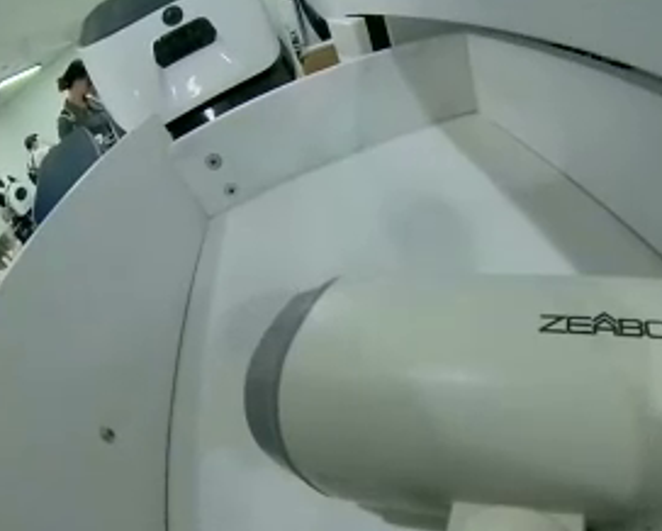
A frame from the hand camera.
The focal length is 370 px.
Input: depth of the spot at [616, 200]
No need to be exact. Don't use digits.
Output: Eighteen centimetres
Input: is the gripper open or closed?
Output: can't tell, no gripper fingers clearly in view
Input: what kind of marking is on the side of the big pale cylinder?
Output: dark printed lettering
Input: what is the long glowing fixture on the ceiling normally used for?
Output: lighting the room
